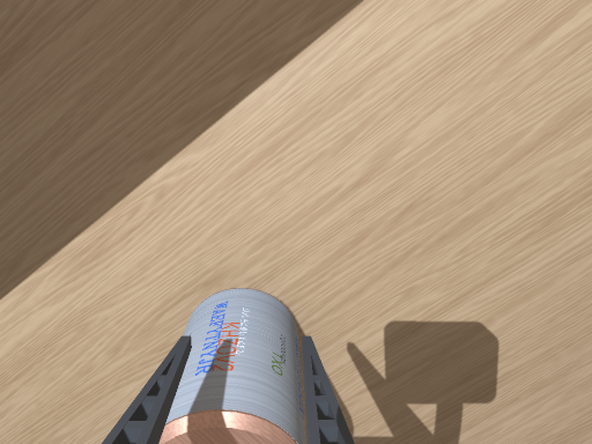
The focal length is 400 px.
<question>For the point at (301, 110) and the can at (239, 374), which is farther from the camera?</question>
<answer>point at (301, 110)</answer>
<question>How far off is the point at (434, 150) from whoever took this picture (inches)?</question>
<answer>9.3</answer>
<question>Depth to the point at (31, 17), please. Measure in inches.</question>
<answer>8.1</answer>
